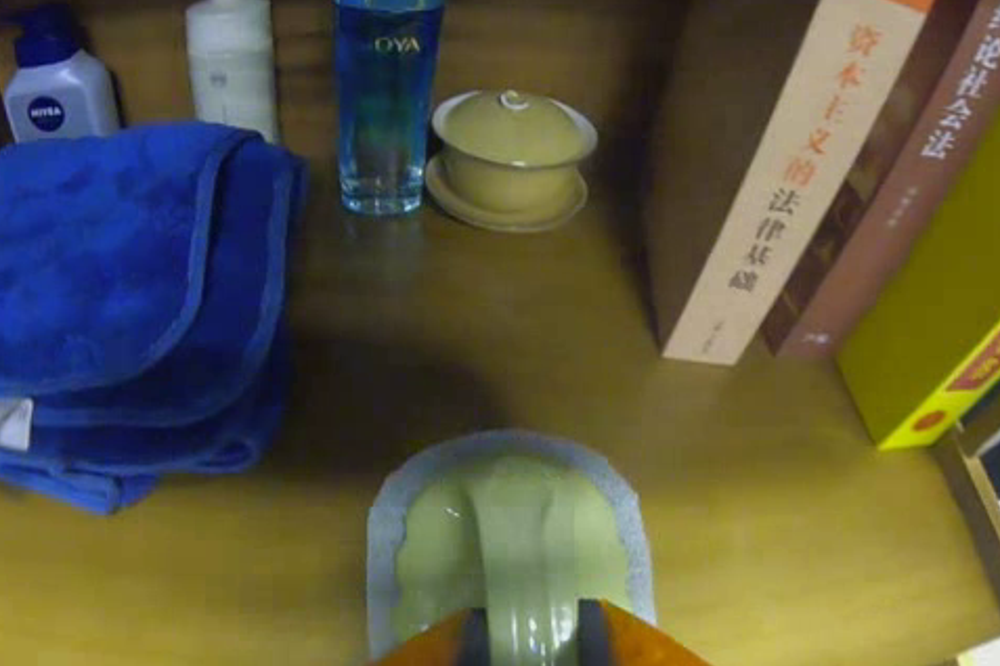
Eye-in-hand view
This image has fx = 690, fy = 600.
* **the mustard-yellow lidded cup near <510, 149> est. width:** 70 millimeters.
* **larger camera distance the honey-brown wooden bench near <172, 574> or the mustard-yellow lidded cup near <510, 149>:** The mustard-yellow lidded cup.
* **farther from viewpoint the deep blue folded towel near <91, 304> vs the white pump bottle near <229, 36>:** The white pump bottle.
